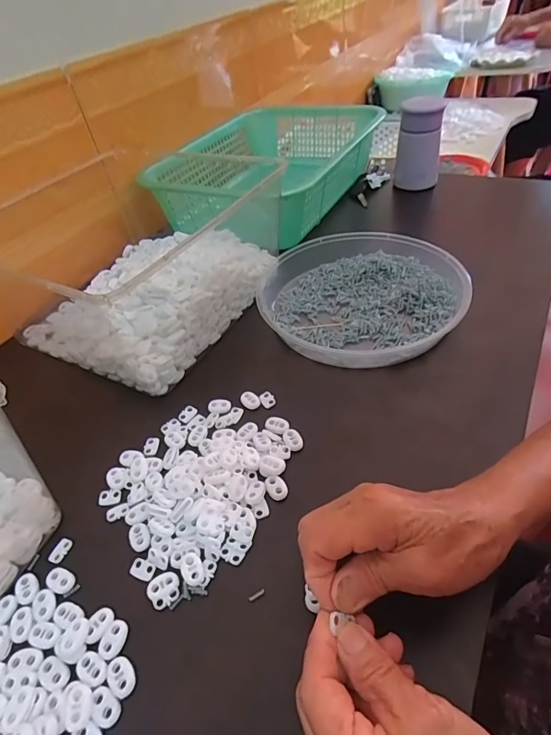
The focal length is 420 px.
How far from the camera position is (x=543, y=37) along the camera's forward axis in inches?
66.29

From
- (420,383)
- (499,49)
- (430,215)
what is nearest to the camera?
(420,383)

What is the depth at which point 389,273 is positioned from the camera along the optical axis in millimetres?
532

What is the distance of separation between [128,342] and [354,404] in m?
0.236

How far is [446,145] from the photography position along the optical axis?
3.787ft

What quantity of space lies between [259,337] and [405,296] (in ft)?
0.584

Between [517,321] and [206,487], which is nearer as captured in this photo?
[206,487]

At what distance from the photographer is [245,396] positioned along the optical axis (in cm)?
42.2

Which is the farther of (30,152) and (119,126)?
(119,126)

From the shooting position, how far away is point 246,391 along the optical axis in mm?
429

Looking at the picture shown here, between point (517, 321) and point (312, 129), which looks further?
point (312, 129)

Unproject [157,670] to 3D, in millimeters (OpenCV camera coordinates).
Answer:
(-75, 193, 269)

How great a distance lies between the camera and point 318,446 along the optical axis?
0.375m

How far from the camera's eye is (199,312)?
441mm

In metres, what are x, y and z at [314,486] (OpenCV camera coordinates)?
(0.032, 0.099, 0.351)

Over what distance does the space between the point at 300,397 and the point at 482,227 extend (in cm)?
51.3

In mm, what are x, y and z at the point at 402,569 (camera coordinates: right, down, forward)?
(66, 105, 220)

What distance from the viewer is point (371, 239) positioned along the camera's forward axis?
22.16 inches

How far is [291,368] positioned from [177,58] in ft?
1.850

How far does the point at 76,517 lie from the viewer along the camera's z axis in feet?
1.155

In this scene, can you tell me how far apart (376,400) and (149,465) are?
218 millimetres

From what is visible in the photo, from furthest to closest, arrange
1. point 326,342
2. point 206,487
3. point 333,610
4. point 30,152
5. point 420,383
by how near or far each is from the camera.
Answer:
point 30,152
point 326,342
point 420,383
point 206,487
point 333,610
